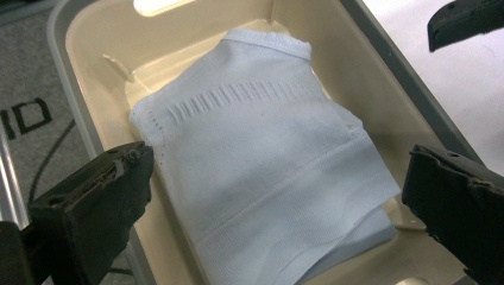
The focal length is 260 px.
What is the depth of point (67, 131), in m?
0.91
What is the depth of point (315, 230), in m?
0.18
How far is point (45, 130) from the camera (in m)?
0.90
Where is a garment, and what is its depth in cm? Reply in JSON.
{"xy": [277, 178], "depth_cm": 16.9}
